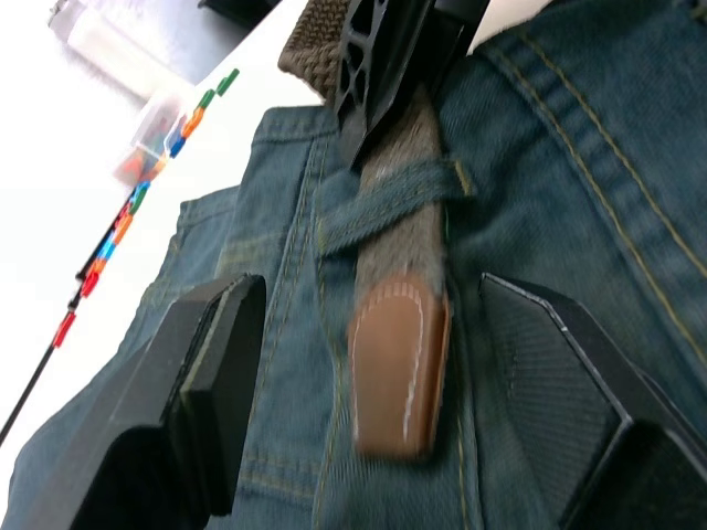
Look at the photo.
I want to know how far the surface at x=662, y=419 is from the camera. Measure in millimeters. 53 mm.
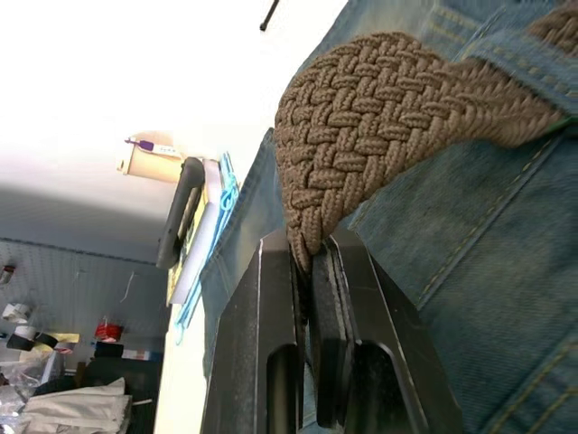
I want to know how far the surface at x=554, y=74 is from the camera. Measure in millimeters. 97 mm.
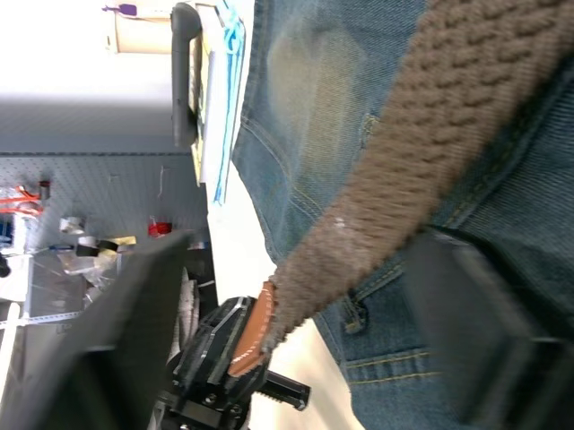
I want to know how far the surface at x=565, y=195 is from the camera. Measure in millimeters. 90 mm.
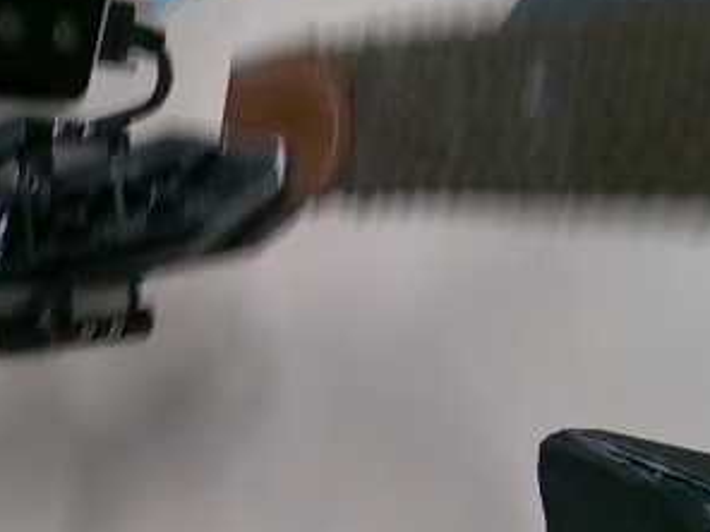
I want to know how far the surface at x=248, y=334 is from the camera. Measure in millimeters. 363 mm.
